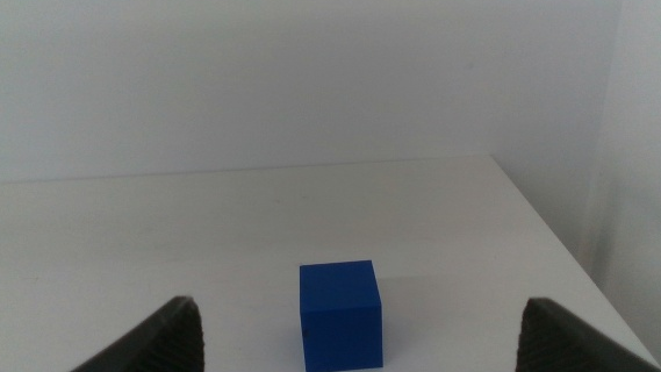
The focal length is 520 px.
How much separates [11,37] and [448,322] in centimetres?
56.2

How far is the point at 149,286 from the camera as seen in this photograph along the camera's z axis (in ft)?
1.43

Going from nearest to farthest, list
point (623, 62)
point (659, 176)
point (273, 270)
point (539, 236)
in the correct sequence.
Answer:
1. point (273, 270)
2. point (539, 236)
3. point (659, 176)
4. point (623, 62)

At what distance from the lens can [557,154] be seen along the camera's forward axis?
2.169 ft

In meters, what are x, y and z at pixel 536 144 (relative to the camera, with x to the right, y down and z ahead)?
(0.255, -0.051, 0.656)

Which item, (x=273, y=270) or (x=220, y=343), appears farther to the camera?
(x=273, y=270)

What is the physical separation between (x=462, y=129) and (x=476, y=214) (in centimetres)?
15.7

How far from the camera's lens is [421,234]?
1.612 ft

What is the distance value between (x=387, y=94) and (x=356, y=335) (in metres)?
0.37

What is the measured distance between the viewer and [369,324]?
31.8 centimetres

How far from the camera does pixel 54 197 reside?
0.62 meters

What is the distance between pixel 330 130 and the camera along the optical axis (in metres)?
0.64

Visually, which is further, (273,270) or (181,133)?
(181,133)

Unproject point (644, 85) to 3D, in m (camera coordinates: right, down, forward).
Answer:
(0.327, -0.105, 0.554)

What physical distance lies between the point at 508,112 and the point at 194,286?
1.389 ft

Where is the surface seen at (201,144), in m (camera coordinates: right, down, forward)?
(-0.160, -0.051, 0.650)

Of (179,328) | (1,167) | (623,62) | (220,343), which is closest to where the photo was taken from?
(179,328)

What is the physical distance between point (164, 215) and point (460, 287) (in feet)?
1.05

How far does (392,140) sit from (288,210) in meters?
0.18

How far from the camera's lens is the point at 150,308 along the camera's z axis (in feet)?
1.33

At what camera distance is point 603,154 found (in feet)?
2.09

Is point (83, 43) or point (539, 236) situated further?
point (83, 43)

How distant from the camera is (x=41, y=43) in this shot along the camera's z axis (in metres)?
0.60
